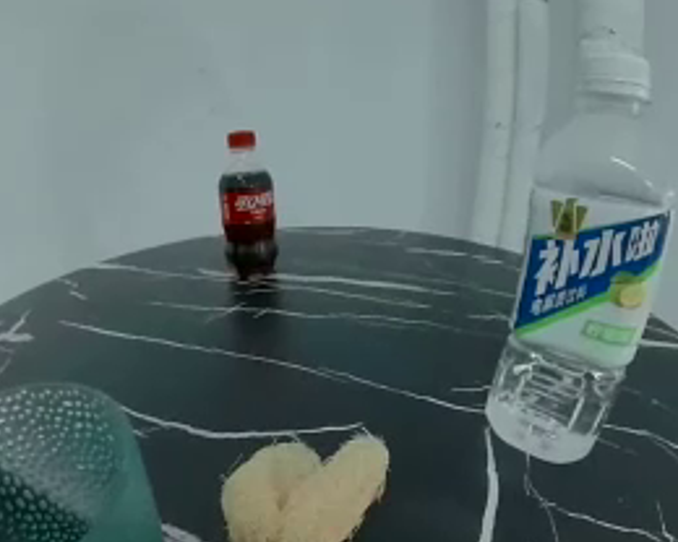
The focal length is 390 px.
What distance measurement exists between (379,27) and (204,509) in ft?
3.054

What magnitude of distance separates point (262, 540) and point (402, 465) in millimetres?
125

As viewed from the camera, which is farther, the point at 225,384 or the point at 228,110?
the point at 228,110

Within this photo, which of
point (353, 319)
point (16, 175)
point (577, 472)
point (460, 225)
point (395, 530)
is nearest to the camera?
point (395, 530)

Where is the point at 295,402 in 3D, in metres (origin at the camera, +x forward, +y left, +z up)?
(0.241, 0.026, -0.084)

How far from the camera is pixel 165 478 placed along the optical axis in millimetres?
173

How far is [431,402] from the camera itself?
0.245 m

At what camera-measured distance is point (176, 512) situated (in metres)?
0.154

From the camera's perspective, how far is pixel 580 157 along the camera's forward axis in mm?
160

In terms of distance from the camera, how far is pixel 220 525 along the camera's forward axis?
0.150m

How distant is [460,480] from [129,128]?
2.527 feet

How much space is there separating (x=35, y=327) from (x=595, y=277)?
0.468 metres

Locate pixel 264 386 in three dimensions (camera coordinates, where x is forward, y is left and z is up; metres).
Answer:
(0.255, 0.050, -0.078)

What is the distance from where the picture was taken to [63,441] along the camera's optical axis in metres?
0.106

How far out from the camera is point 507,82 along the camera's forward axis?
61.7 cm

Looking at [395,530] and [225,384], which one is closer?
[395,530]

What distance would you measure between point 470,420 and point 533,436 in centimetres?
4.1

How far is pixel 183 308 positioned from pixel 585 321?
0.339 metres

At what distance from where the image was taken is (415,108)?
2.969ft

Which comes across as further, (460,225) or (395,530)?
(460,225)

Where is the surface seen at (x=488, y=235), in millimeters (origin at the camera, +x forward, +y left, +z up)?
(703, -265, 67)

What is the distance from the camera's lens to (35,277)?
0.663m

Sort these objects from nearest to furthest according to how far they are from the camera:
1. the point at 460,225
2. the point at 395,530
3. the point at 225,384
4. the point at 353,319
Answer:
the point at 395,530 < the point at 225,384 < the point at 353,319 < the point at 460,225
